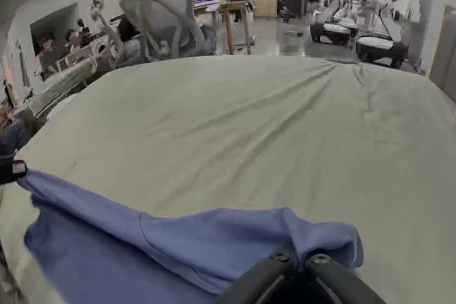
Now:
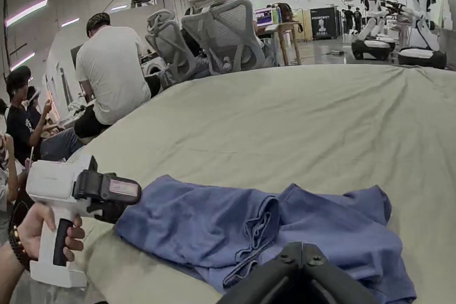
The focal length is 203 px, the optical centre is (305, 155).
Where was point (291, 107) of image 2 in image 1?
[179, 120]
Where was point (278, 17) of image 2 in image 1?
out of view
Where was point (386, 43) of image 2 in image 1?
[347, 28]
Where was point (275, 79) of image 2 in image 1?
[191, 74]
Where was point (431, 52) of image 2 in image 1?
[391, 42]
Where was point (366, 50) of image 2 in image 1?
[325, 33]
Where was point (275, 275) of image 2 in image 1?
on the gripper
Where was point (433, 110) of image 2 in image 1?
[336, 131]
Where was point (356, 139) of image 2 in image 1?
[214, 175]
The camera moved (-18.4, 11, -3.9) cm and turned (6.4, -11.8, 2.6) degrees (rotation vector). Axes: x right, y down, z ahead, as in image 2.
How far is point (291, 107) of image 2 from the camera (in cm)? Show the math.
In image 1: (179, 120)
Lens distortion: too large to triangulate
Estimated depth ≈ 54.5 cm
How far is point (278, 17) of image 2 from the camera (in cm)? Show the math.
In image 1: out of view, so can't triangulate
Estimated depth ≈ 172.5 cm
